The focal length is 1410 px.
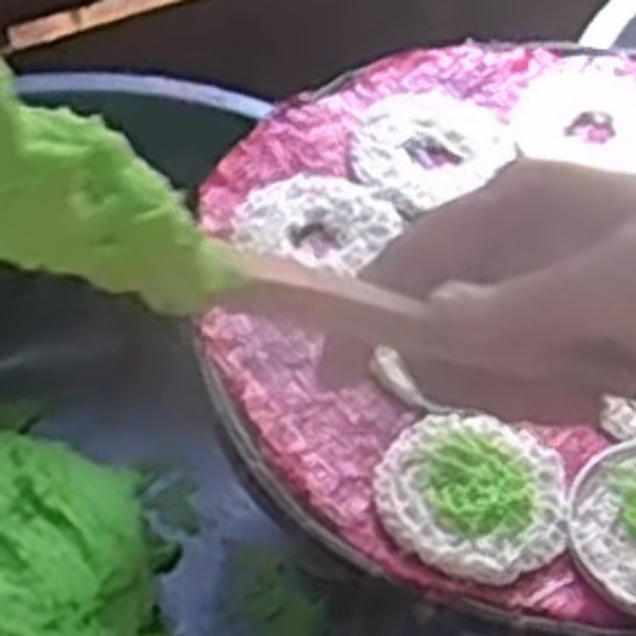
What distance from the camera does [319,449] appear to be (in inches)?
23.11

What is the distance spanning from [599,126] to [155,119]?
0.23 metres

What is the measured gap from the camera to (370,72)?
0.73m

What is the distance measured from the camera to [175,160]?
2.471 ft

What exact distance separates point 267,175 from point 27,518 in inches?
8.10

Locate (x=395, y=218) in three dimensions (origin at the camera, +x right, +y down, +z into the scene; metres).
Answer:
(0.037, -0.047, 0.667)

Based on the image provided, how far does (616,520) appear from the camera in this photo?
1.831 ft

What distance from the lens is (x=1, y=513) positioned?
702 mm

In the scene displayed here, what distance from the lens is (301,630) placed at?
73.1cm

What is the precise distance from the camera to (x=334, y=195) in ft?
2.20

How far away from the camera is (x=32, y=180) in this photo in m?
0.27

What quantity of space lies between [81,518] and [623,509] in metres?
0.28

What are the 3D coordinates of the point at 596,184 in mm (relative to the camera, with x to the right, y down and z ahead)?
(71, -34, 357)

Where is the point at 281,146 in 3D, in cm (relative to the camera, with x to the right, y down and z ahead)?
(-1.8, -8.4, 69.6)

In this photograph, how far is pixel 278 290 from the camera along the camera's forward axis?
31.2 centimetres
